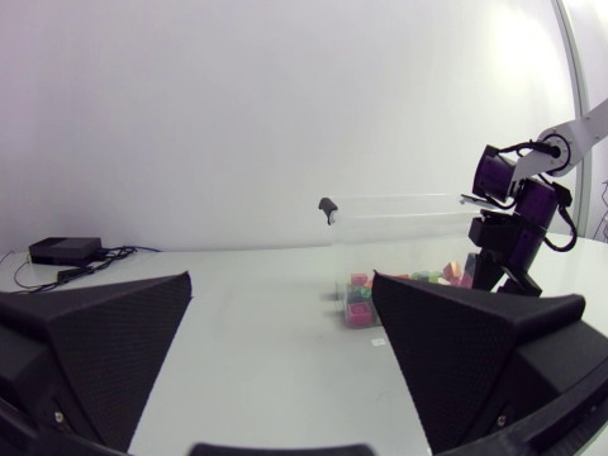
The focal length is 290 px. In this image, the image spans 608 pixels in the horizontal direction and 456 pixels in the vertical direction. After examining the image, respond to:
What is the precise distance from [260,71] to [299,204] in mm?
387

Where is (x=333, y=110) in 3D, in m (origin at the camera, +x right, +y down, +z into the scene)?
(0.086, -0.320, 0.740)

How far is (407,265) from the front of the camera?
38.5 centimetres

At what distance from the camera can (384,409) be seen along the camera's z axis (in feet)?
0.84

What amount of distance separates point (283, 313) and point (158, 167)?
0.55 m

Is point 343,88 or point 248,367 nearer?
point 248,367

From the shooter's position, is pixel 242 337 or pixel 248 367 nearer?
pixel 248 367

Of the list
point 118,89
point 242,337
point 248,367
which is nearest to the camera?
point 248,367

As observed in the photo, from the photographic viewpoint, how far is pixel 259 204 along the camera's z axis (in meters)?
0.79

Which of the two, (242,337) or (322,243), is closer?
(242,337)

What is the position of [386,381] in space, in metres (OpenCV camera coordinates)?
(0.101, 0.184, 0.299)

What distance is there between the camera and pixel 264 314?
1.518 ft

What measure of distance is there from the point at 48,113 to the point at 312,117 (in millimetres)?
879

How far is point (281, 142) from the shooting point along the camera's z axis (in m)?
0.75

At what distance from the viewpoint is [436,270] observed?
1.285 ft

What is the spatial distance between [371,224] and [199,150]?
564mm

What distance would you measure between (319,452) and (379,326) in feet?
0.78

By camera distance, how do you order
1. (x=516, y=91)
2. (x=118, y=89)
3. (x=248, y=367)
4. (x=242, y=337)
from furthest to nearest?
1. (x=516, y=91)
2. (x=118, y=89)
3. (x=242, y=337)
4. (x=248, y=367)

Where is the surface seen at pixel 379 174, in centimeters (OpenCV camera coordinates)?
(22.0, -15.3, 80.4)

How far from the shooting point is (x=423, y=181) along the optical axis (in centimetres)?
82.7

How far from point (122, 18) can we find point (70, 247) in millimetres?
711

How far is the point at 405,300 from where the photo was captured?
3.63 inches

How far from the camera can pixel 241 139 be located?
733 millimetres
